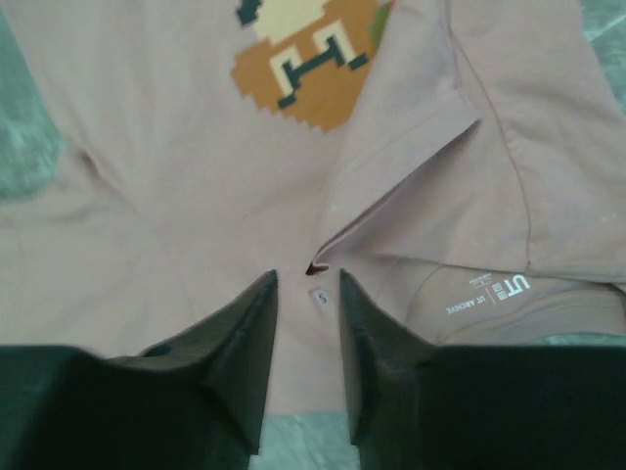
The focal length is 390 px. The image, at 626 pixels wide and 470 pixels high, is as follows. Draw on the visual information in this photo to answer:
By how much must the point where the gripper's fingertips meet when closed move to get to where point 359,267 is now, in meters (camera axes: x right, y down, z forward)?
(0.033, 0.006, 0.121)

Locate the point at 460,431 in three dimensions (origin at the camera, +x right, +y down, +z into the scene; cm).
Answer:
(1.2, 1.7, 3.3)

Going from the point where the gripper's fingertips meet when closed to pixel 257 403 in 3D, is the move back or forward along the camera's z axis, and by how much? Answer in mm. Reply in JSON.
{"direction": "back", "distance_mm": 35}

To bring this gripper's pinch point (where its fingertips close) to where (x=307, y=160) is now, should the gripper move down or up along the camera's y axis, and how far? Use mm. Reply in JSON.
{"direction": "up", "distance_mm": 69}

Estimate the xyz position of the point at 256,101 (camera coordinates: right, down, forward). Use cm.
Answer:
(-4.5, -9.2, 26.9)

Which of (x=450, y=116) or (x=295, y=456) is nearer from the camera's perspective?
(x=450, y=116)

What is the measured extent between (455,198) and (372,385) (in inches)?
8.49

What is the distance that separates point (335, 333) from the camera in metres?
0.28

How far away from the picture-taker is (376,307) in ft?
0.34

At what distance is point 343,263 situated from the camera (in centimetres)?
27.2

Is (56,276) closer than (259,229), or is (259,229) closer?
(259,229)

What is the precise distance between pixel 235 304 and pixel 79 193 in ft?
0.84

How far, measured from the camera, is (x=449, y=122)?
24.9 centimetres

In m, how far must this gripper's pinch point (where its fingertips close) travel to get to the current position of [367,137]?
0.12

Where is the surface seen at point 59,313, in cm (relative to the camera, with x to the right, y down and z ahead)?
(-21.3, 6.6, 31.0)

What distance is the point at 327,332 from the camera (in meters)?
0.28

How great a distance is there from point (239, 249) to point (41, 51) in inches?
8.56

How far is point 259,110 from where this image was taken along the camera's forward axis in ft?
0.88

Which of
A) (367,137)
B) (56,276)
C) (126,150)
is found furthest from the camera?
(56,276)

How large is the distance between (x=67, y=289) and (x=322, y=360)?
213mm

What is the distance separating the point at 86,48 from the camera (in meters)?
0.29

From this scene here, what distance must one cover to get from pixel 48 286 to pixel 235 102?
21.4 centimetres

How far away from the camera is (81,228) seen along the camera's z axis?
11.84 inches

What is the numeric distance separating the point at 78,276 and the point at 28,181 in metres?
0.09

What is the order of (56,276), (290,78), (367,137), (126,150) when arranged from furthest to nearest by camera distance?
1. (56,276)
2. (126,150)
3. (290,78)
4. (367,137)

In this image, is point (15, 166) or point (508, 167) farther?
point (15, 166)

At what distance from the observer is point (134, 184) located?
287 mm
